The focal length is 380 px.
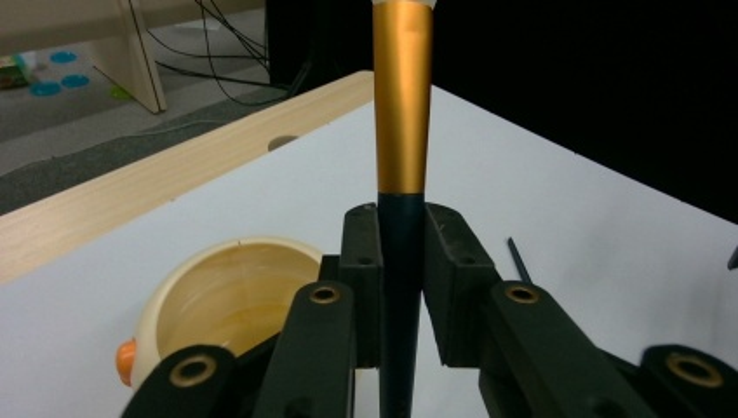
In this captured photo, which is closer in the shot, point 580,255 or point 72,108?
point 580,255

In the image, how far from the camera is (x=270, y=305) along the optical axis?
217mm

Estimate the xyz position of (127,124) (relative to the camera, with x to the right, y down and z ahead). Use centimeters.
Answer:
(-86.0, -30.2, 133.7)

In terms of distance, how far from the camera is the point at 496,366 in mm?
67

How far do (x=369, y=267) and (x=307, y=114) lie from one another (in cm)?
45.0

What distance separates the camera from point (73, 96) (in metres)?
1.404

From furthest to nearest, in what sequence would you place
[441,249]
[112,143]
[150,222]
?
[112,143], [150,222], [441,249]

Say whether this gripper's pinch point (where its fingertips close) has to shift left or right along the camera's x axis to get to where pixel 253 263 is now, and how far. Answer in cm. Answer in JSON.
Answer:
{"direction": "left", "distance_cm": 7.1}

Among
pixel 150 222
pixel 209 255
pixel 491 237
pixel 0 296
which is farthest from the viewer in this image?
pixel 491 237

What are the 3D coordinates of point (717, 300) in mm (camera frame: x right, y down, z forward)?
(318, 83, 342)

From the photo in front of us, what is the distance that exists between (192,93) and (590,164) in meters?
1.518

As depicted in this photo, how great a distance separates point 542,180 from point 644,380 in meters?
0.418

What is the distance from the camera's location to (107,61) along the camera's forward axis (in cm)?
143.4

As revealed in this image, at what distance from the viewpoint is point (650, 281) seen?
0.348 m

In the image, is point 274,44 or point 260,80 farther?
point 260,80

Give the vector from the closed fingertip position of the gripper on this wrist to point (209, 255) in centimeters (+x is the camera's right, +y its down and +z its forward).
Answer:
(-8.7, 1.5, 7.1)

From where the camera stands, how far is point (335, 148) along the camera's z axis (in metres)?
0.422

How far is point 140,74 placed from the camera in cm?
131.9

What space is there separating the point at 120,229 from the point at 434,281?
12.21 inches

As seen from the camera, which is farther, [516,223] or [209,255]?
[516,223]

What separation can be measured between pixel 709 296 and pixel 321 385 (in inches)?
17.27

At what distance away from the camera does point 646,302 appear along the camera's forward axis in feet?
1.083

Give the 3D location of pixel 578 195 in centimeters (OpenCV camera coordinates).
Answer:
(23.7, -1.5, 42.5)

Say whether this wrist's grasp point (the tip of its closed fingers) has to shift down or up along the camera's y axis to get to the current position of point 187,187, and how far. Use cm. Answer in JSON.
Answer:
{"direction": "up", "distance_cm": 3.0}

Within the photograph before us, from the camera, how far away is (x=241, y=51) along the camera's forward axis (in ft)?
5.824

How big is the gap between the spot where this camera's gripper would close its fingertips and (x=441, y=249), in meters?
0.033

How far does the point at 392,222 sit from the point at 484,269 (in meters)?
0.028
